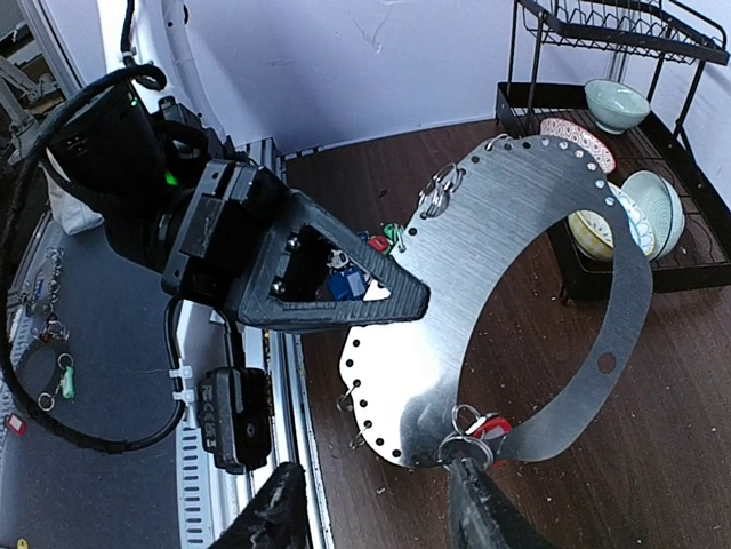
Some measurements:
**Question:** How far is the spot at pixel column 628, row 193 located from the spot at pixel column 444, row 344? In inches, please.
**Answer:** 16.1 in.

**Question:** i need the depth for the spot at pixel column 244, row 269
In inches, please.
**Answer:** 6.8 in.

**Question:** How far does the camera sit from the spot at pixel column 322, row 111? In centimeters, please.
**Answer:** 64.6 cm.

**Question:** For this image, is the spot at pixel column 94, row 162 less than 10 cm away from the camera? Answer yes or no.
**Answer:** No.

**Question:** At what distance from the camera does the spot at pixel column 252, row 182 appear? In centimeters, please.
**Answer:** 15.5 cm.

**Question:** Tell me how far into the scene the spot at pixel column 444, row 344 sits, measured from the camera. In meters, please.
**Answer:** 0.164 m.

